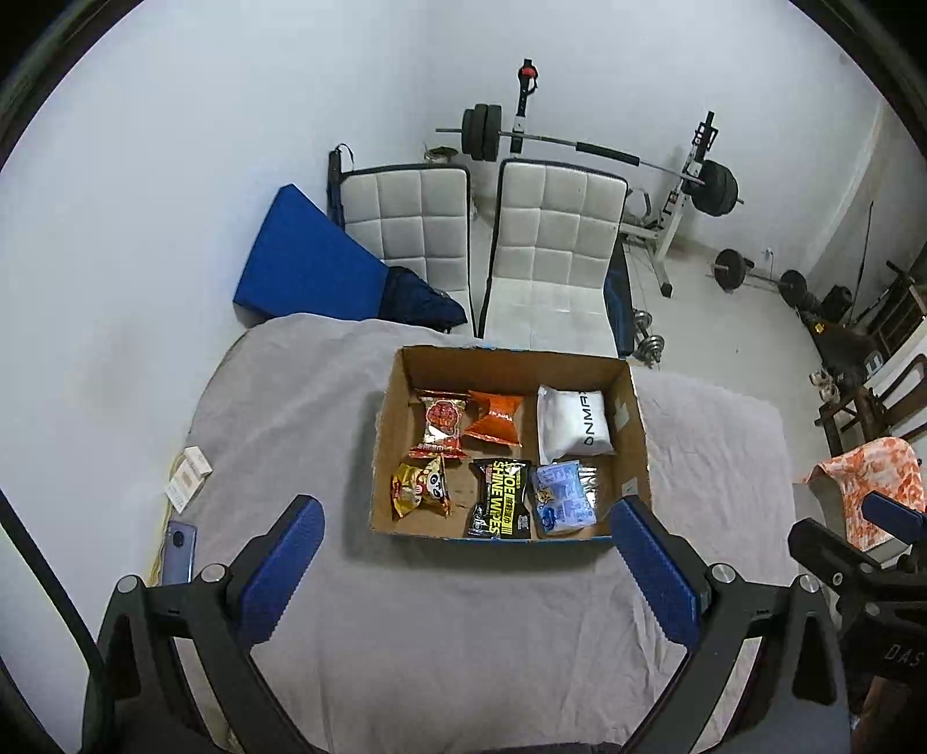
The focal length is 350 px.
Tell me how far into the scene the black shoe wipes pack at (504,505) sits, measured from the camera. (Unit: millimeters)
It's about 455 mm away.
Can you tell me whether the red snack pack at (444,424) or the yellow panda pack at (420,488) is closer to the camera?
The yellow panda pack is closer.
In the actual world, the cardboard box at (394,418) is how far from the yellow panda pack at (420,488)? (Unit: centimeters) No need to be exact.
About 10 cm, straight-line.
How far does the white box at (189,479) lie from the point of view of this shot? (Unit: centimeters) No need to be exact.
About 43 cm from the camera.
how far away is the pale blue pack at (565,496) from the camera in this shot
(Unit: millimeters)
432 mm, roughly.
